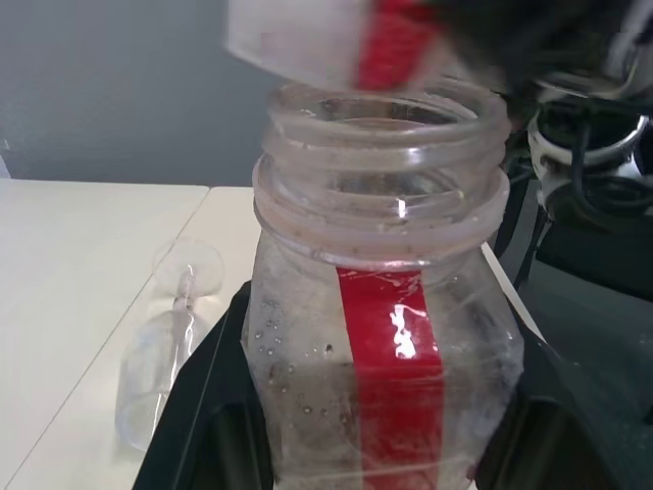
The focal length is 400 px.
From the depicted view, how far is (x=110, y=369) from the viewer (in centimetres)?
31.5

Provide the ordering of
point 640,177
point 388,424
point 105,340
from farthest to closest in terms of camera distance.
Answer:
point 105,340 > point 640,177 > point 388,424

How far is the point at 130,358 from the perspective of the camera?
28.8 centimetres

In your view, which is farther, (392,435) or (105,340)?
(105,340)

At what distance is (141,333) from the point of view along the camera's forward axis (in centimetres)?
30.1

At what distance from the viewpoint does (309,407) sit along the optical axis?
2.36 inches

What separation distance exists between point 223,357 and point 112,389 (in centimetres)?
28.6

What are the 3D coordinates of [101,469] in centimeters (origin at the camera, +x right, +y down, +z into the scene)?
(-13.9, 13.7, 24.7)

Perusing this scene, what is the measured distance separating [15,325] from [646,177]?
1.628 ft

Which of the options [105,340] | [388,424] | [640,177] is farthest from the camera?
[105,340]

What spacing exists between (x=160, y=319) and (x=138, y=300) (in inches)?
3.63

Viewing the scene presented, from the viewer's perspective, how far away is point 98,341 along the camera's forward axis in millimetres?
339

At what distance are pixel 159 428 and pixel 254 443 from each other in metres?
0.01

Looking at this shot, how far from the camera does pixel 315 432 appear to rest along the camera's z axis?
0.06 metres

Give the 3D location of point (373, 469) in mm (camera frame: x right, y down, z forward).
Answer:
(8, 35, 64)

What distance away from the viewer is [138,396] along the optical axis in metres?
0.26

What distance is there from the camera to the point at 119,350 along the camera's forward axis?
331mm

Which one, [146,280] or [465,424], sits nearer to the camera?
[465,424]

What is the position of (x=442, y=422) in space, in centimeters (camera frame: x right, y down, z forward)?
(1.7, 2.6, 6.0)

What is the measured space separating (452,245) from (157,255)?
43.5cm

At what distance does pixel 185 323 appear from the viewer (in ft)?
1.00

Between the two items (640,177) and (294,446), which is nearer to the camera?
(294,446)
